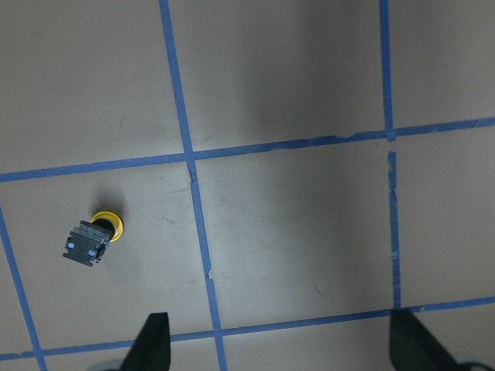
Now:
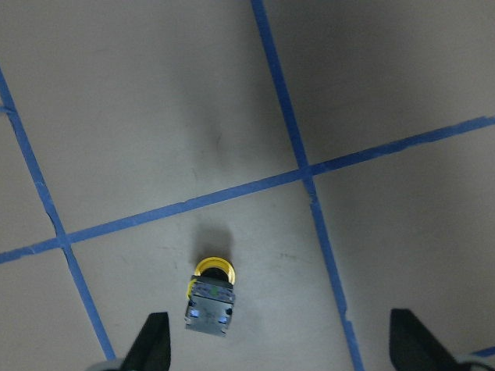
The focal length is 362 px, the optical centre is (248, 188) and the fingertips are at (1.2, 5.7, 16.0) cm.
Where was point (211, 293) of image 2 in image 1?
[88, 233]
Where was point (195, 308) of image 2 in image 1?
[72, 241]
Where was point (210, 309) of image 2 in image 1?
[83, 244]
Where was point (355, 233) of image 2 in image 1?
[223, 211]
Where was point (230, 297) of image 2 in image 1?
[103, 239]
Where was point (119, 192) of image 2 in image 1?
[37, 148]
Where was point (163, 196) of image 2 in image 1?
[73, 157]
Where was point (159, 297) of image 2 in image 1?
[60, 236]
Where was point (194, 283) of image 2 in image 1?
[78, 225]
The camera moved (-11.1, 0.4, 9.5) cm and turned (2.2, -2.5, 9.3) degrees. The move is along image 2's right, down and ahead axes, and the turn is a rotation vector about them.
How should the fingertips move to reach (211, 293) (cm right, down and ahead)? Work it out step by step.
Same point in image 1: (88, 233)
Lens distortion: small
Without the rotation = (88, 233) rotated by (-2.2, 2.5, -9.3) degrees = (116, 270)
Disparity in x = 116 - 211 = -95 px
Pixels from centre = 116 - 248 = -132 px
Depth = (focal length · move right - pixels from centre · move ahead) / disparity = (362 · (-11.1) - (-132) · 9.5) / (-95) = (-4018.2 - (-1254)) / (-95) = -2764.2 / (-95) = 29.1 cm
Right of the camera = (x - centre x) · depth / focal length = (211 - 248) · 29.1 / 362 = -3.0 cm
Down from the camera = (y - centre y) · depth / focal length = (293 - 188) · 29.1 / 362 = 8.4 cm
From the fingertips = (right, down, depth) - fingertips = (-3.0, 8.4, 29.1) - (1.2, 5.7, 16.0) = (-4.2, 2.7, 13.1) cm
Between the fingers? no
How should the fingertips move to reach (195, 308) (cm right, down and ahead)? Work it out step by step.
Same point in image 1: (72, 241)
Lens distortion: small
Without the rotation = (72, 241) rotated by (-2.2, 2.5, -9.3) degrees = (102, 280)
Disparity in x = 102 - 195 = -93 px
Pixels from centre = 102 - 248 = -146 px
Depth = (focal length · move right - pixels from centre · move ahead) / disparity = (362 · (-11.1) - (-146) · 9.5) / (-93) = (-4018.2 - (-1387)) / (-93) = -2631.2 / (-93) = 28.3 cm
Right of the camera = (x - centre x) · depth / focal length = (195 - 248) · 28.3 / 362 = -4.1 cm
Down from the camera = (y - centre y) · depth / focal length = (308 - 188) · 28.3 / 362 = 9.4 cm
From the fingertips = (right, down, depth) - fingertips = (-4.1, 9.4, 28.3) - (1.2, 5.7, 16.0) = (-5.3, 3.7, 12.3) cm
Between the fingers? no
